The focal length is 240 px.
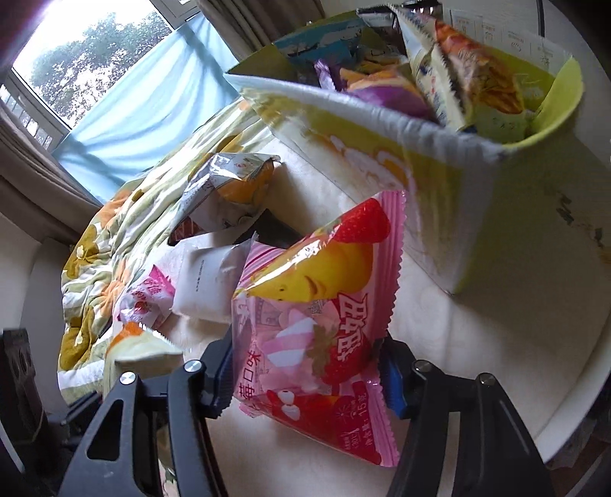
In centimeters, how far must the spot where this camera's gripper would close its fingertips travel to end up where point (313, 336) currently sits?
5.0

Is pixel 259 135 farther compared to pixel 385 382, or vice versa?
pixel 259 135

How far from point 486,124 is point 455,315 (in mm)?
117

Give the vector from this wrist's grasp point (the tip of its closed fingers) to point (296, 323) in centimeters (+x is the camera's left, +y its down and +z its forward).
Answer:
(0.5, -1.5, -4.9)

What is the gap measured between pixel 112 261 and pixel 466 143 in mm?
1182

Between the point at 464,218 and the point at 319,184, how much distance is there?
177 mm

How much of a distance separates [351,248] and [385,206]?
21 millimetres

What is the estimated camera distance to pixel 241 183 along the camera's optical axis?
17.0cm

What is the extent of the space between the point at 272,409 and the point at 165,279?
23.4 centimetres

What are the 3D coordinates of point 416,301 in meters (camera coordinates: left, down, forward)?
(-0.074, 0.028, 0.146)

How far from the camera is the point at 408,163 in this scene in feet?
0.21

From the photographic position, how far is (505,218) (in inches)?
2.27

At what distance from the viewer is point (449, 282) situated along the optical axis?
0.399 feet

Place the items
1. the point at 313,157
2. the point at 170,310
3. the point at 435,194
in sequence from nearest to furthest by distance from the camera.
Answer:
the point at 435,194, the point at 313,157, the point at 170,310

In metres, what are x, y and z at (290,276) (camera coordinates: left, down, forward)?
(0.006, 0.005, 0.083)

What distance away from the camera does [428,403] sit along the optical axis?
0.182 ft

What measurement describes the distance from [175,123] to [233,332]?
149.3cm

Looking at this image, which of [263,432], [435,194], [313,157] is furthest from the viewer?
[313,157]

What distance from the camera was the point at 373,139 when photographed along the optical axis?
72 millimetres

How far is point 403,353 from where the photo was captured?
8.4 cm

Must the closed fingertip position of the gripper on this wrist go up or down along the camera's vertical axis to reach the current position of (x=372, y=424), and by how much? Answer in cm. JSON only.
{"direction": "down", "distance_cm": 2.9}

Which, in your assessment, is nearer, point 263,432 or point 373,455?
point 373,455

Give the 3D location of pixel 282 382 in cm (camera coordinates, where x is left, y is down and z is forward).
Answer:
(1.0, 4.6, 8.0)

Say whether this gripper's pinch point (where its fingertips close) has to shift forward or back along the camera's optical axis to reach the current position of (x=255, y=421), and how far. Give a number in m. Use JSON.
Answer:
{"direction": "forward", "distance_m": 0.023}

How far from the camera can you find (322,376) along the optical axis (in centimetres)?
8.1

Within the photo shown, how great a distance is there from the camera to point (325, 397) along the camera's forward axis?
79 millimetres
